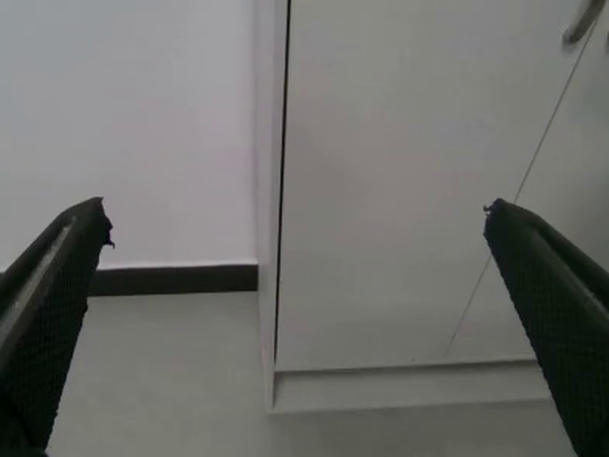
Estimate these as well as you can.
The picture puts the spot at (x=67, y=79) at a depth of 28.9 in.
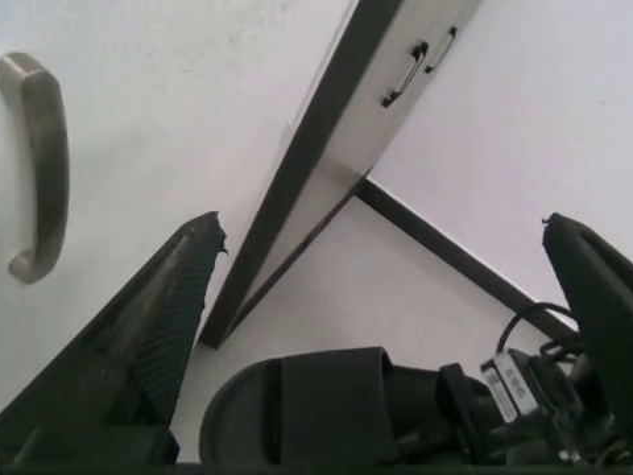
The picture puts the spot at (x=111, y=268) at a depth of 12.1 in.
